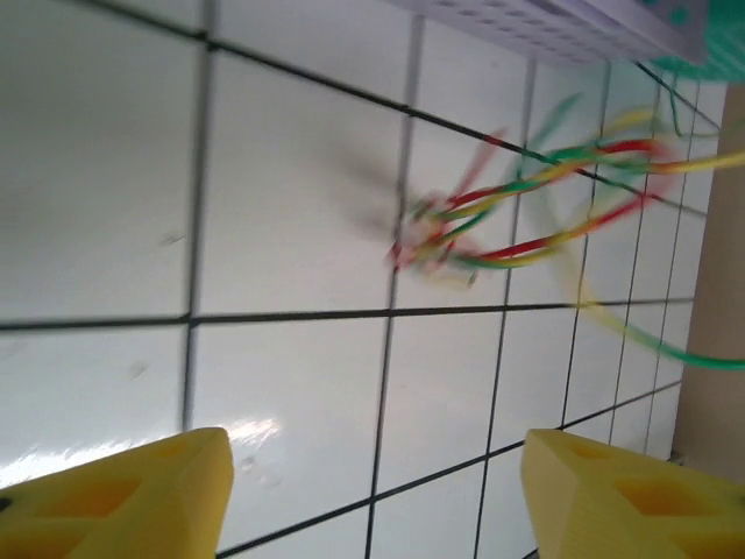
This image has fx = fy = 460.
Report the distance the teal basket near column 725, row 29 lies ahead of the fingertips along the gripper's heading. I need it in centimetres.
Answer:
22.3
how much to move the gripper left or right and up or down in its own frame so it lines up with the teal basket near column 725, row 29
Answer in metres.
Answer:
right: 0.195 / up: 0.085
